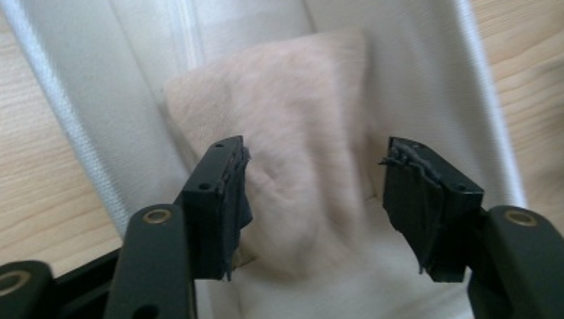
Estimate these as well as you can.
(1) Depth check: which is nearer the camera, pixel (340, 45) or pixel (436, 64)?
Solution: pixel (436, 64)
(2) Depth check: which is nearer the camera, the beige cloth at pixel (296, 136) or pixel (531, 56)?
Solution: the beige cloth at pixel (296, 136)
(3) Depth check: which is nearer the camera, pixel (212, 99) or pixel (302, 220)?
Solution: pixel (212, 99)
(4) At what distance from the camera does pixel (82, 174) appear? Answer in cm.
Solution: about 16.0 centimetres
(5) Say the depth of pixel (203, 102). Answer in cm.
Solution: about 14.3 centimetres
